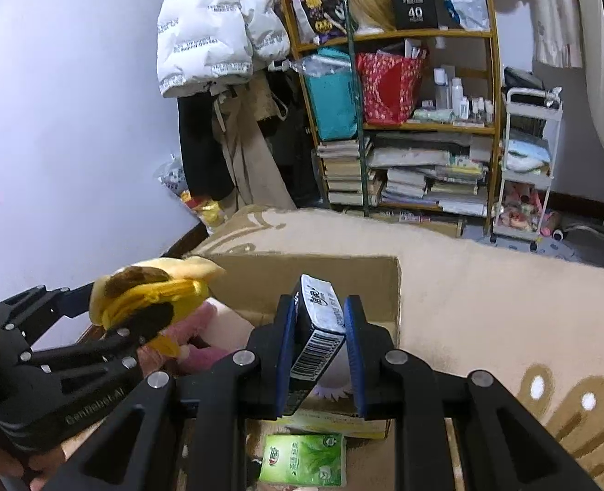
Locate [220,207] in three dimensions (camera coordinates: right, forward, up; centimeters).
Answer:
(-34.8, 116.8, 16.0)

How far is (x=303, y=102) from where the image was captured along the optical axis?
1081mm

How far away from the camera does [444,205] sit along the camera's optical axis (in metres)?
0.97

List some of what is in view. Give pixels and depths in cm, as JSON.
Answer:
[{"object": "dark tissue pack", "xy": [316, 326], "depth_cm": 10.0}]

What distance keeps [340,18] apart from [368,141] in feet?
1.54

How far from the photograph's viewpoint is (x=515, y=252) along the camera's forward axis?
351mm

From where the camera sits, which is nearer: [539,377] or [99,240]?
[539,377]

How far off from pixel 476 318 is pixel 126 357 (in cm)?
34.9

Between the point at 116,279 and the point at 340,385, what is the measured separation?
205mm

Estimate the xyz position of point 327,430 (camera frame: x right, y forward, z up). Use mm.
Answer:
(20, 213, -164)

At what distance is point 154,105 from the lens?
1.01 metres

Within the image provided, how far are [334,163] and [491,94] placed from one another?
66.5 centimetres

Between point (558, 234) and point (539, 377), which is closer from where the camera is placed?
point (539, 377)

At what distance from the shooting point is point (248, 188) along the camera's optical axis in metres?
1.18

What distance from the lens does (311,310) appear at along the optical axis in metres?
0.11

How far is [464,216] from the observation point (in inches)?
38.24

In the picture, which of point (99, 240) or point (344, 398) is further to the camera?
point (99, 240)

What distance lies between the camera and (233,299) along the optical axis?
36.3cm
